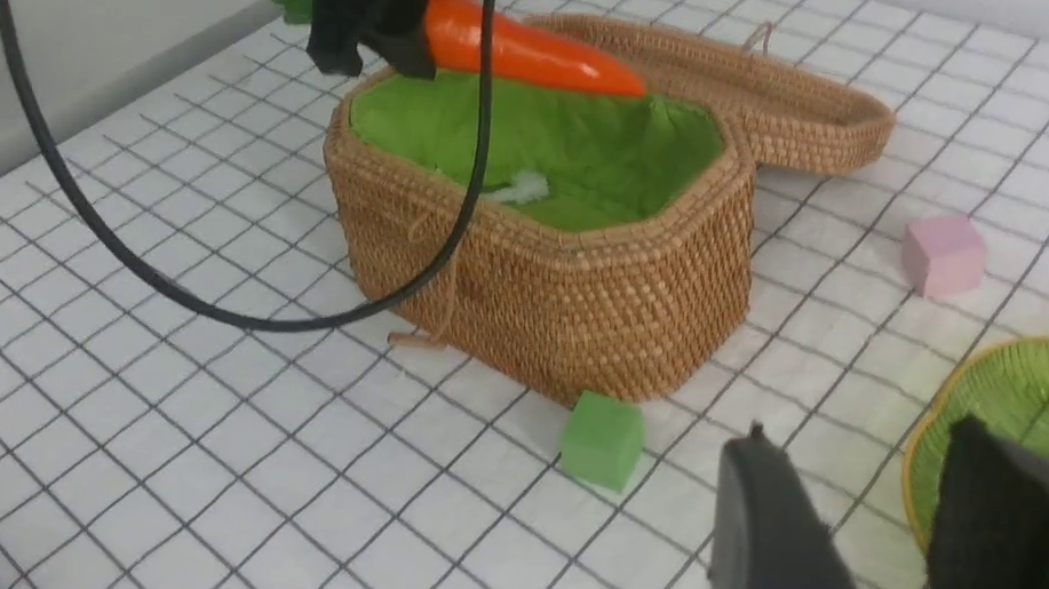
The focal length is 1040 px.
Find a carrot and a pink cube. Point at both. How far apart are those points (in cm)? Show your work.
Carrot: pixel (543, 60), depth ≈ 53.4 cm
Pink cube: pixel (945, 252), depth ≈ 64.2 cm
Gap in the image plane ≈ 27.4 cm
Depth gap = 64.2 − 53.4 = 10.8 cm
Distance = √(gap in the image plane² + depth gap²) = √(27.4² + 10.8²) = 29.5 cm
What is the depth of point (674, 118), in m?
0.647
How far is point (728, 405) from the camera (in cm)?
61.5
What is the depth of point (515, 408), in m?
0.636
